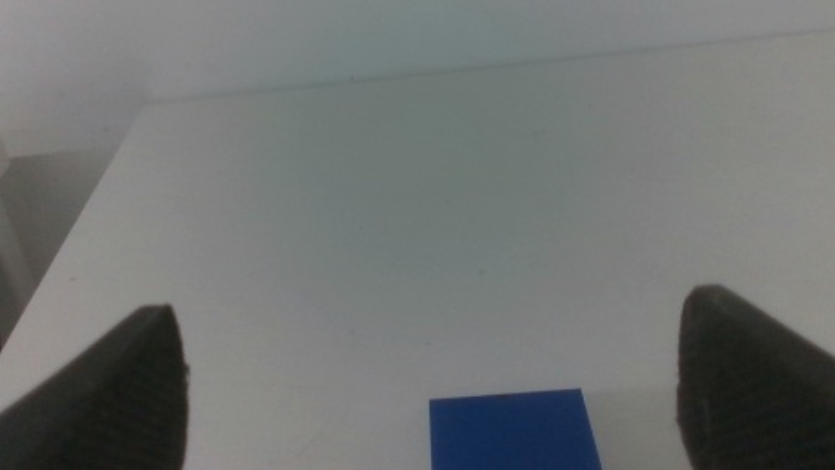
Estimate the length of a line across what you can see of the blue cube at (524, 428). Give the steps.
Real span ≈ 5.1 cm
Endpoints: (430, 428), (591, 428)
Span in the image = 591 − 430 = 161 px
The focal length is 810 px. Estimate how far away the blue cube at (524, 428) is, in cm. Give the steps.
Distance from the camera = focal length × real span ÷ span in the image = 810 × 5.1 ÷ 161 = 25.7 cm
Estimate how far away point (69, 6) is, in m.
0.60
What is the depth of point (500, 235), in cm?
43.8
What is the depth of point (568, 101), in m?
0.57
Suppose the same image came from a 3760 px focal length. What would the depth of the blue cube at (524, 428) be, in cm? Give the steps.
Distance from the camera = focal length × real span ÷ span in the image = 3760 × 5.1 ÷ 161 = 119.1 cm
